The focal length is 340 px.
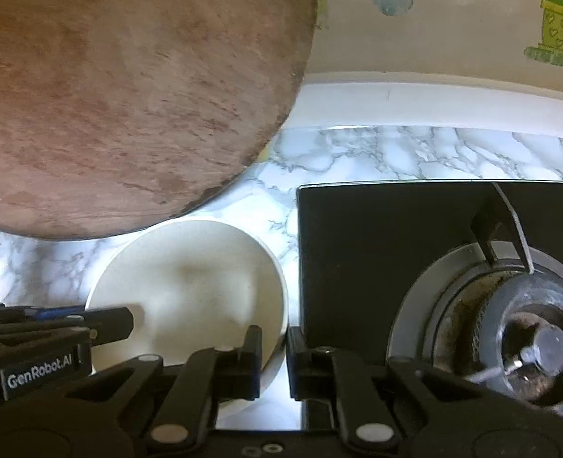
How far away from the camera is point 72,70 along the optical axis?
0.520 feet

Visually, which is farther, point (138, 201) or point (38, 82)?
point (138, 201)

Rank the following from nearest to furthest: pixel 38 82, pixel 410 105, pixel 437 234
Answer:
1. pixel 38 82
2. pixel 437 234
3. pixel 410 105

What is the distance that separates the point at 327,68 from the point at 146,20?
19.9 cm

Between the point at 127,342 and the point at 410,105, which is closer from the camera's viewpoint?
the point at 127,342

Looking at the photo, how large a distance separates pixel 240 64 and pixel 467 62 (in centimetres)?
24.5

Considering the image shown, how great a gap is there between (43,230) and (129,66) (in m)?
0.195

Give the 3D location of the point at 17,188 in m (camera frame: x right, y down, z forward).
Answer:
(-0.214, -0.037, 0.221)

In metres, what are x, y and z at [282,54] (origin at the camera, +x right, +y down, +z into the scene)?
(0.001, -0.097, 0.177)

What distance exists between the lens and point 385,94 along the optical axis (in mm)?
319

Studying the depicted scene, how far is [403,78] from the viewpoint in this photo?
12.03 inches

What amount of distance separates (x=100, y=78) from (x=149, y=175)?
0.088 metres

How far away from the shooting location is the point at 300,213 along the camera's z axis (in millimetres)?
284

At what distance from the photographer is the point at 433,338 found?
20.2 centimetres

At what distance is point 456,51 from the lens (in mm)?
277

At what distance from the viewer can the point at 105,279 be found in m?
0.168

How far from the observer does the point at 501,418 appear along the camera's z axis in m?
0.052

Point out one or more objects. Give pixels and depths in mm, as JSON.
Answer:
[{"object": "large round wooden board", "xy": [95, 74], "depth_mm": 165}, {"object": "black stove", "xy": [398, 238], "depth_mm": 259}, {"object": "cream bowl", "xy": [193, 289], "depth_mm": 192}, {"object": "cactus-print wall", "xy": [515, 18], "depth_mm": 234}]
